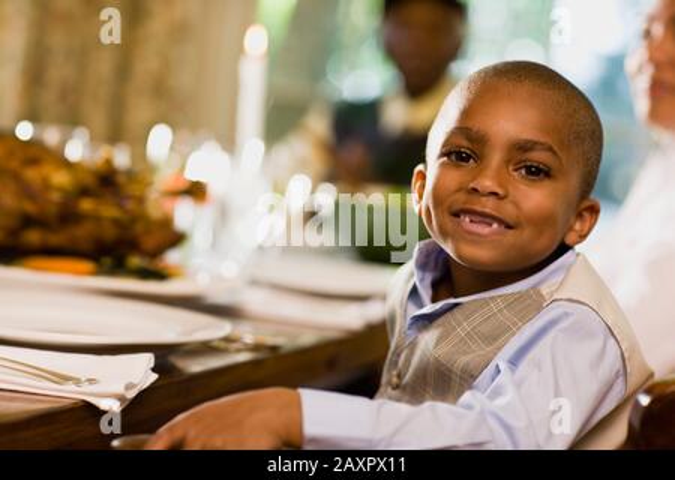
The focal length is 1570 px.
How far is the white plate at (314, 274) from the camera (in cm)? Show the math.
Endpoints: (252, 263), (389, 286)
True span ≈ 16.2 cm
Span in the image = √((389 - 252)² + (286 - 263)²) = 139 px
Distance = focal length × true span / span in the image = 1570 × 16.2 / 139 = 183.0 cm
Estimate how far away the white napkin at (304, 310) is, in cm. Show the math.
Endpoints: (225, 298), (384, 317)
True span ≈ 15.5 cm
Span in the image = √((384 - 225)² + (317 - 298)²) = 160 px
Distance = focal length × true span / span in the image = 1570 × 15.5 / 160 = 152.1 cm
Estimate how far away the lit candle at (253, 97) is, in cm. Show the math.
Endpoints: (249, 26), (244, 151)
True span ≈ 12.8 cm
Span in the image = √((249 - 244)² + (151 - 26)²) = 125 px
Distance = focal length × true span / span in the image = 1570 × 12.8 / 125 = 160.8 cm
